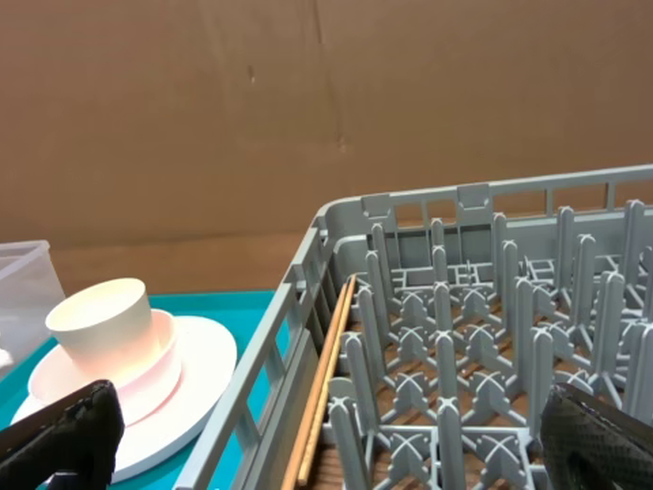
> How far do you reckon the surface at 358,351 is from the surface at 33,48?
0.700m
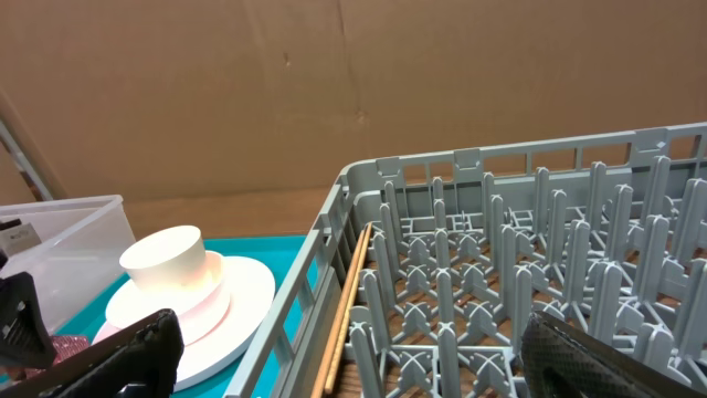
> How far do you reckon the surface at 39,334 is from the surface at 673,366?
0.462m
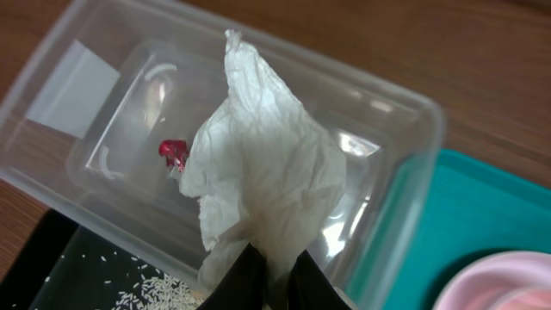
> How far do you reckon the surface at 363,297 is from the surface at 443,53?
0.283m
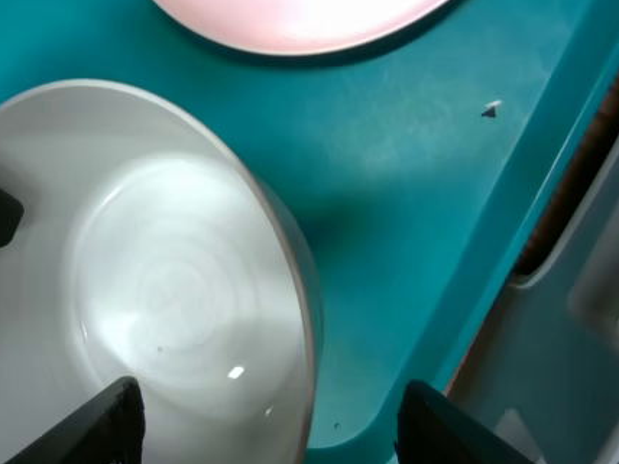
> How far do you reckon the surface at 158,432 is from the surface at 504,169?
0.163m
